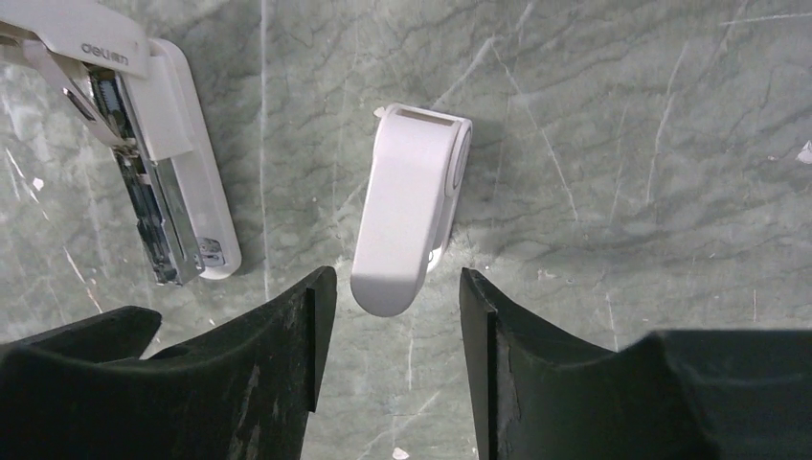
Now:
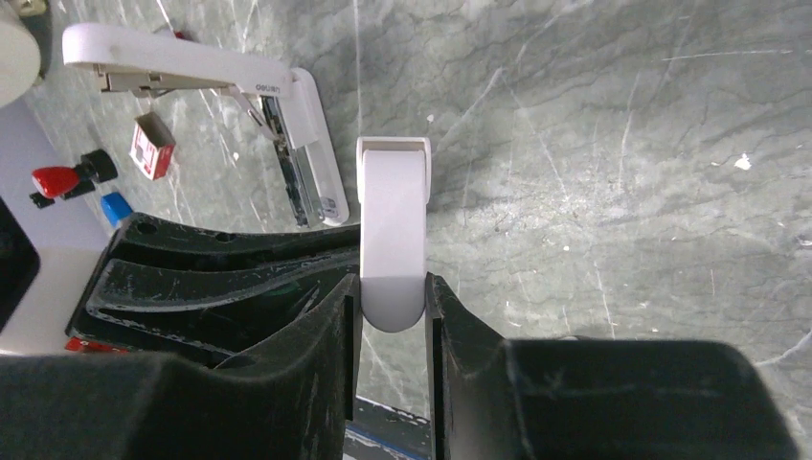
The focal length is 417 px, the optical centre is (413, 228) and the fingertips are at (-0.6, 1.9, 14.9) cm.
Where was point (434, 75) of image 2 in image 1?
[388, 48]
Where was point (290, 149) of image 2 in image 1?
[147, 160]
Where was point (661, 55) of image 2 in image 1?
[718, 17]
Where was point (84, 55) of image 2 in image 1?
out of view
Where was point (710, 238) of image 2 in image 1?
[756, 251]
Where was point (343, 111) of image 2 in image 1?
[235, 107]
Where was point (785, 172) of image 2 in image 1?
out of view
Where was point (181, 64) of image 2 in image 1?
out of view
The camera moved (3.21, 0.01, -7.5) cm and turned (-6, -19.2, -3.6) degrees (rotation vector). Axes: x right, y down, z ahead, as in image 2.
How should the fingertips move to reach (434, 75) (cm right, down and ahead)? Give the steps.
Same point in image 1: (388, 48)
Lens distortion: small
Corrected for the turn = (388, 48) rotated by (6, 19.2, 3.6) degrees = (548, -13)
Disparity in x = 548 - 434 = 114 px
Pixels from centre = 548 - 413 = 135 px
Depth = (focal length × move right - pixels from centre × move ahead) / disparity = (417 × 3.21 - 135 × (-7.5)) / 114 = (1338.57 - (-1012.5)) / 114 = 2351.07 / 114 = 20.6 cm
Right of the camera = (x - centre x) × depth / focal length = (434 - 413) × 20.6 / 417 = 1.0 cm
Down from the camera = (y - centre y) × depth / focal length = (75 - 228) × 20.6 / 417 = -7.6 cm
From the fingertips = (right, down, depth) - fingertips = (1.0, -7.6, 20.6) - (-0.6, 1.9, 14.9) = (1.6, -9.5, 5.7) cm
Would the fingertips close on that exact spot? no
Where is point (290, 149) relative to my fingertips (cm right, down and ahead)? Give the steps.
Same point in image 1: (147, 160)
Lens distortion: small
Corrected for the turn = (147, 160) rotated by (6, 19.2, 3.6) degrees = (316, 115)
Disparity in y = 115 - 149 = -34 px
Pixels from centre = 115 - 228 = -113 px
Depth = (focal length × move down - pixels from centre × move ahead) / disparity = (417 × 0.01 - (-113) × (-7.5)) / (-34) = (4.17 - 847.5) / (-34) = -843.33 / (-34) = 24.8 cm
Right of the camera = (x - centre x) × depth / focal length = (290 - 413) × 24.8 / 417 = -7.3 cm
Down from the camera = (y - centre y) × depth / focal length = (149 - 228) × 24.8 / 417 = -4.7 cm
From the fingertips = (right, down, depth) - fingertips = (-7.3, -4.7, 24.8) - (-0.6, 1.9, 14.9) = (-6.7, -6.6, 9.9) cm
Would the fingertips close on that exact spot? no
